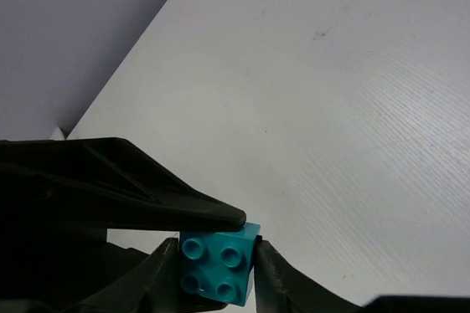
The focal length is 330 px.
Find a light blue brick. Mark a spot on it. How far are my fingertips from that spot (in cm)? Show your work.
Where the fingertips would meet: at (216, 245), depth ≈ 14.9 cm
Light blue brick: at (216, 269), depth ≈ 13.7 cm
Forward = object depth − fingertip depth = 13.7 − 14.9 = -1.2 cm
Right of the fingertips ≈ 0.0 cm
Down from the fingertips ≈ 0.8 cm
Distance = √(forward² + right² + down²) = √((-1.2)² + 0.0² + 0.8²) = 1.4 cm
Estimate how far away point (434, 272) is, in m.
0.266
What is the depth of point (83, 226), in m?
0.123
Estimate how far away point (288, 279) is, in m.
0.093
